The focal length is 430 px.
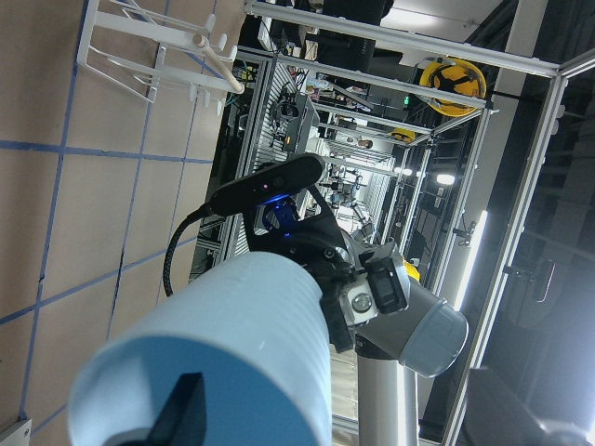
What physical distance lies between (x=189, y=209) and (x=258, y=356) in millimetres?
1105

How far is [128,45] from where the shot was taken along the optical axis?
28.08 inches

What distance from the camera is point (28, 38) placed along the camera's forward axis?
1.655 ft

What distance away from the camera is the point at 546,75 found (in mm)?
1209

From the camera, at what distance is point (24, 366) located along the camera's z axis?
654 mm

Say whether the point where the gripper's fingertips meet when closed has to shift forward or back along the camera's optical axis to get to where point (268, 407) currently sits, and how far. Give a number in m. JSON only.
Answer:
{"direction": "back", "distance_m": 0.024}

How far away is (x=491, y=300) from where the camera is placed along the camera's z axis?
128.4 centimetres

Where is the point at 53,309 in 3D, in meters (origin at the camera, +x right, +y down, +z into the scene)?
(-0.395, 0.137, 0.690)

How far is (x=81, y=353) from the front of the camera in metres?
0.813

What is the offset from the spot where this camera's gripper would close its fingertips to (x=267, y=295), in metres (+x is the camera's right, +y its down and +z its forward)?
(-0.026, -0.028, 0.019)

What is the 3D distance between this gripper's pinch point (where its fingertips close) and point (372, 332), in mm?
259

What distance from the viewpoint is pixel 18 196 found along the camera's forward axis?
0.553 meters

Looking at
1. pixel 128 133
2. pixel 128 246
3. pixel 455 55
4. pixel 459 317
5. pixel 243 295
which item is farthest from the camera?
pixel 455 55

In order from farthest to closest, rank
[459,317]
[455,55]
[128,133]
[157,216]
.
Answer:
[455,55] > [157,216] > [128,133] > [459,317]

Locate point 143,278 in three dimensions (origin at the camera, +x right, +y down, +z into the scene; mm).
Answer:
(-368, 126, 1014)

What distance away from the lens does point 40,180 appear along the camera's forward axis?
23.07 inches

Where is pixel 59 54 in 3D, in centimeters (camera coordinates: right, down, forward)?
(-31.4, -22.2, 56.0)

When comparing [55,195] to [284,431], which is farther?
[55,195]

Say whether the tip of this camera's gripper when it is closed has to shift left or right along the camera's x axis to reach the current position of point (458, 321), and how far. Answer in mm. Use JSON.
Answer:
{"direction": "right", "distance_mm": 134}

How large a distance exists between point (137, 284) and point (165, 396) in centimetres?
91.2

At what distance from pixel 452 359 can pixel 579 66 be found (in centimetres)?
104.6

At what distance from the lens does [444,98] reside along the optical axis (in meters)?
1.829

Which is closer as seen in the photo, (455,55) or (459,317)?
(459,317)

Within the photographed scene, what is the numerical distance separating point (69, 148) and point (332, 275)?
1.750 feet

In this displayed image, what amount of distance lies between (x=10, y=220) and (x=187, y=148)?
57.2cm

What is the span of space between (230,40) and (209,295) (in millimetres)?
1173

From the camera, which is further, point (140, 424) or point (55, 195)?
point (55, 195)
